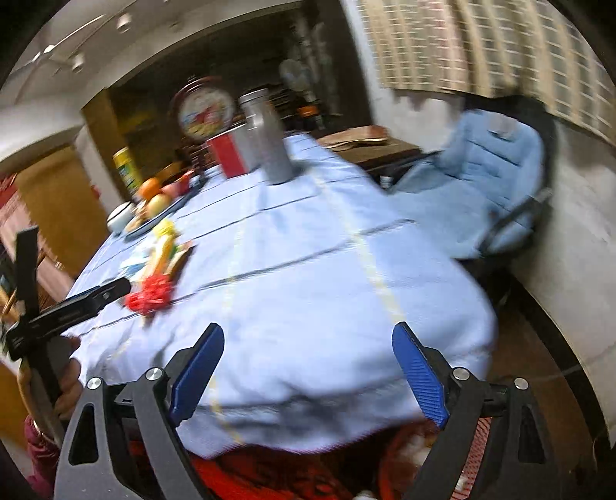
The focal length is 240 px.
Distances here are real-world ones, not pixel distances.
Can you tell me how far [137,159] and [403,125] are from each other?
9.249 ft

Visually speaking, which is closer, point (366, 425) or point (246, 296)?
point (366, 425)

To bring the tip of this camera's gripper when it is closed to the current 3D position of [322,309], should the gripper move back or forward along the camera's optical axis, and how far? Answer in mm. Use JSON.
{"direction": "forward", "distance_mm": 73}

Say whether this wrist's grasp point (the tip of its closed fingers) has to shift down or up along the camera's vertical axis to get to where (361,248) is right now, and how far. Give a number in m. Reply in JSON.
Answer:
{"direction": "up", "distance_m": 0.050}

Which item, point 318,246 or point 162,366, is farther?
point 318,246

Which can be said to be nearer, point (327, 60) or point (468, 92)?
point (468, 92)

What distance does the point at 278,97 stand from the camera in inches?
141.66

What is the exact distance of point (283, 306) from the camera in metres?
0.219

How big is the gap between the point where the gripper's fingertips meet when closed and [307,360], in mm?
53

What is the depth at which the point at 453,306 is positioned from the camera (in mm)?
160

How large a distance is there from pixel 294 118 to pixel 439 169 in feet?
10.655

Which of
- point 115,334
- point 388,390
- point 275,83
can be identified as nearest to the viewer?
point 388,390

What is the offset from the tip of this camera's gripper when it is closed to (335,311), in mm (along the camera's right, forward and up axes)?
(21, 66, -5)

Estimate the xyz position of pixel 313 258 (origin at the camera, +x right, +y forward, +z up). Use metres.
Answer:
(0.005, 0.260, 0.003)

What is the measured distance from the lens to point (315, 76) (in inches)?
72.11

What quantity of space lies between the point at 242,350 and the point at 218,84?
795 mm

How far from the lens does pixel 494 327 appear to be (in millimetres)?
138

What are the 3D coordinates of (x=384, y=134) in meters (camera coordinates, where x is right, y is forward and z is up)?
(0.516, 1.395, 0.873)

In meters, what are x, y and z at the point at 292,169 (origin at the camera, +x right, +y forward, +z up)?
(-0.036, 0.481, 0.196)

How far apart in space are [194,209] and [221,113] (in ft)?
1.200

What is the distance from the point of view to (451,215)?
0.690m

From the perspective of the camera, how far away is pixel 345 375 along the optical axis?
5.97 inches

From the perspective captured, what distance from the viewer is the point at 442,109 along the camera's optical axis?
33.49 inches

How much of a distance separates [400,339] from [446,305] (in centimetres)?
8.8

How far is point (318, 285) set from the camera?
227mm

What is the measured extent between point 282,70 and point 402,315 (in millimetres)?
2846

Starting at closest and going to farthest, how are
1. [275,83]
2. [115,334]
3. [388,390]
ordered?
[388,390] → [115,334] → [275,83]
